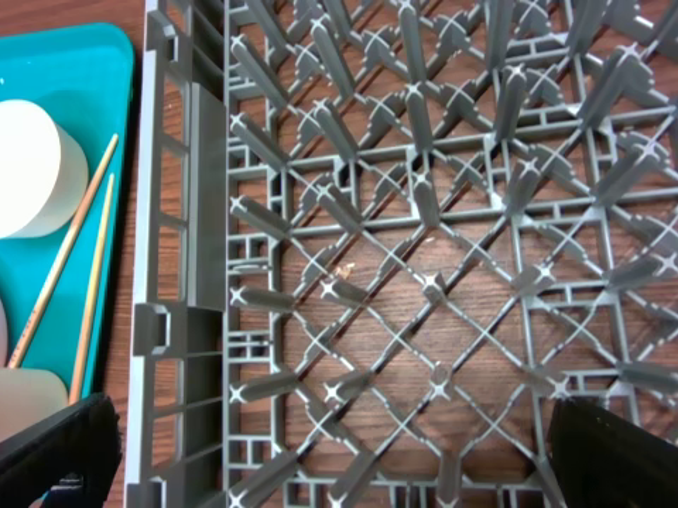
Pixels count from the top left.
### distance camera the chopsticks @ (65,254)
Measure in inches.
Close to 15.5in.

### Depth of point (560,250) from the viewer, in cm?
It's 28.9cm away.

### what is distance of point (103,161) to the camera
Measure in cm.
Roughly 39.9cm.

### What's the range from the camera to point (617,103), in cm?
It's roughly 30.0cm from the lens.

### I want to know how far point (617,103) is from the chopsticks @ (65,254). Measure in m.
~0.443m

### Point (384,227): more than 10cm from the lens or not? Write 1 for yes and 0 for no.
1

